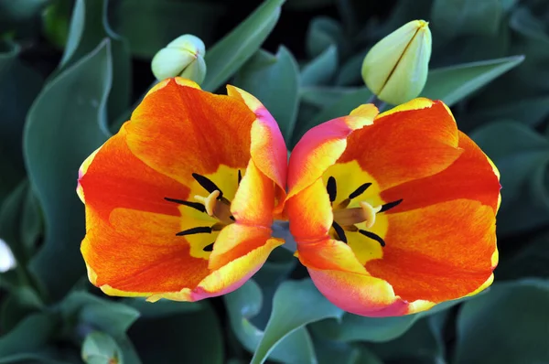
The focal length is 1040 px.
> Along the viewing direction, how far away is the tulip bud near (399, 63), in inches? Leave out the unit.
14.3
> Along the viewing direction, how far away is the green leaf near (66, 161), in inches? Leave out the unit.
17.3
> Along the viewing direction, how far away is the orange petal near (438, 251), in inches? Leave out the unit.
14.4
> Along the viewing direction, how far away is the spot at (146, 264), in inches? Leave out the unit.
13.8
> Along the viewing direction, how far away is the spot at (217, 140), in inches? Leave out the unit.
14.7
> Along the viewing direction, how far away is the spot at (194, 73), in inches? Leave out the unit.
14.3
